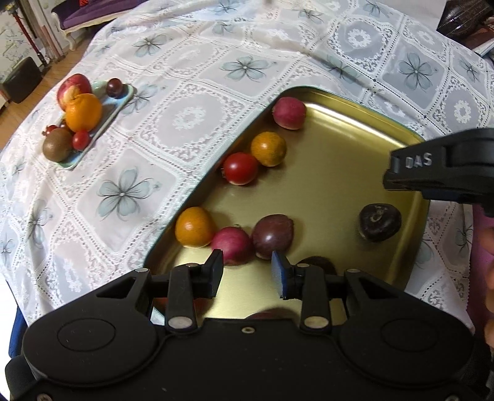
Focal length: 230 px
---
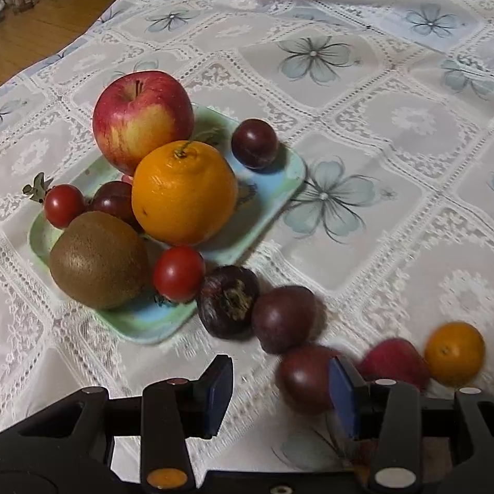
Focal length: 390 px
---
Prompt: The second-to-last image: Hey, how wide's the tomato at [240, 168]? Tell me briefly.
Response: Looks like 3.7 cm.

